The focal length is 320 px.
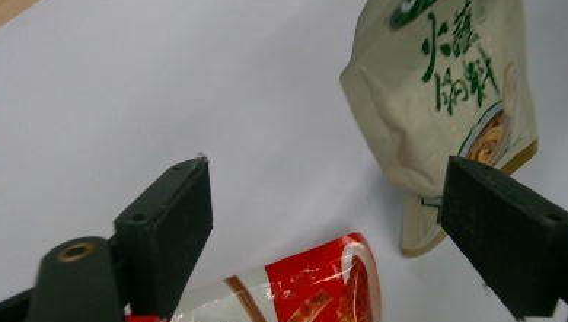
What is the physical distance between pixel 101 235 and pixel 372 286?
0.17 metres

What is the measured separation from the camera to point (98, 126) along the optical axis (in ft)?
0.77

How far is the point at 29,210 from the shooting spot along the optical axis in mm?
212

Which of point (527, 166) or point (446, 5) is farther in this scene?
point (527, 166)

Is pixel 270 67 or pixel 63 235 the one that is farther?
pixel 270 67

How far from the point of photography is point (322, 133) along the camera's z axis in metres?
0.22

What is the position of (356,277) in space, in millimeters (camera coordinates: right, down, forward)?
(38, 61, 166)

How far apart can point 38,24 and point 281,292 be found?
304 millimetres

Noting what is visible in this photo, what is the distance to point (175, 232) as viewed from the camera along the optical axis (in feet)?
0.24

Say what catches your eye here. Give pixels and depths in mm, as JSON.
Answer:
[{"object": "red packet", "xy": [305, 292], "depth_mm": 166}]

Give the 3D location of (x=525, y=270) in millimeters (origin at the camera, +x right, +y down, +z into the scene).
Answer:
(52, 24, 67)

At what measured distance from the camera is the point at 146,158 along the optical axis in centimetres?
22.2

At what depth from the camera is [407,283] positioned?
181mm

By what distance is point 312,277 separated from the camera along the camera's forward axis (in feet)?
0.56

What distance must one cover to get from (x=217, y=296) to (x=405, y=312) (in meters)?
0.10

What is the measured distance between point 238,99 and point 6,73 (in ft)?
0.63

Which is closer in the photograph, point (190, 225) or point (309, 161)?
point (190, 225)

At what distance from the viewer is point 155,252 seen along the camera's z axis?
0.07 metres
